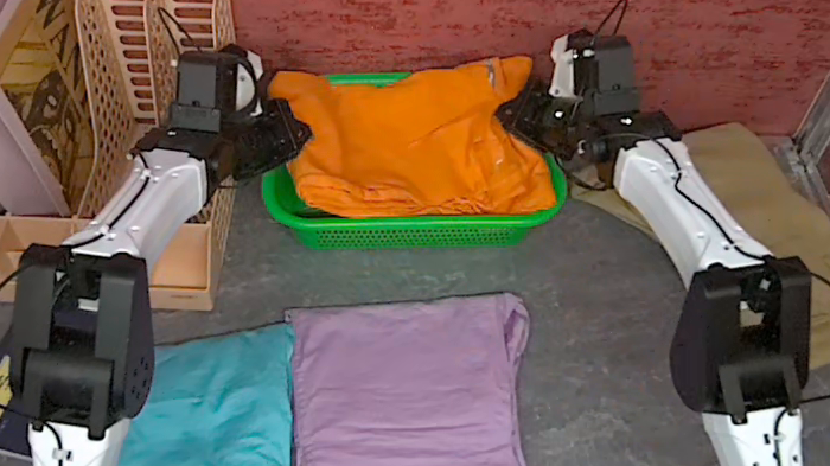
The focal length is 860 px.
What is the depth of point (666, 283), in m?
1.085
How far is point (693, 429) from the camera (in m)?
0.958
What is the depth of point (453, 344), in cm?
100.2
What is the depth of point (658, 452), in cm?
93.8
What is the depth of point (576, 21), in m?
1.118
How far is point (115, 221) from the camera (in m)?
0.687
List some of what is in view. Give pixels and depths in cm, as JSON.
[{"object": "brown patterned book", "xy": [37, 70], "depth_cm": 99.8}, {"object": "lilac folder", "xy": [7, 173], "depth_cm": 97.5}]
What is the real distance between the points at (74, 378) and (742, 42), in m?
0.946
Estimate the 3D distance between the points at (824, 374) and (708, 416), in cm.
38.0
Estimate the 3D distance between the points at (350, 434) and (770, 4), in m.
0.758
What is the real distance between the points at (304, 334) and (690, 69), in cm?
64.2
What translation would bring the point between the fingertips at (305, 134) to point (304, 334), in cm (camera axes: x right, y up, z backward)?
0.2, -24.1, 5.2
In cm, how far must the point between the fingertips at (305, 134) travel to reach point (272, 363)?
28.5
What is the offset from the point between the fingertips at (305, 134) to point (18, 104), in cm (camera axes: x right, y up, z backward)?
-30.7, 2.1, 11.9
